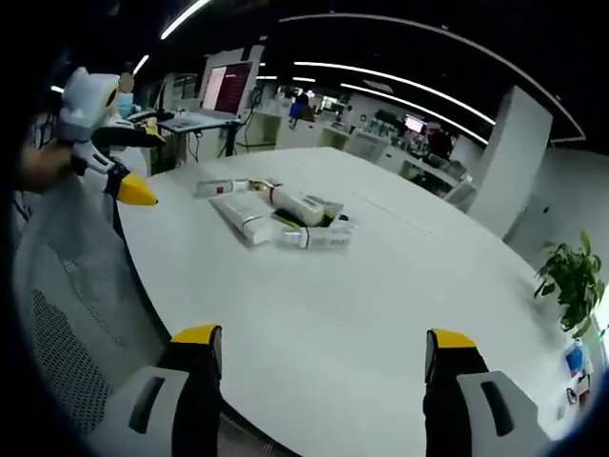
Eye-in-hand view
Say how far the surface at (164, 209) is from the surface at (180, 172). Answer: About 8.6 in.
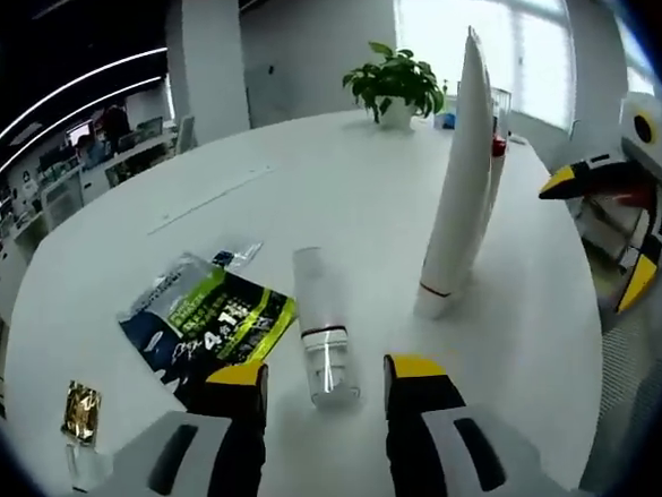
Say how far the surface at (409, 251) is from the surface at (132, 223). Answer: About 18.1 in.
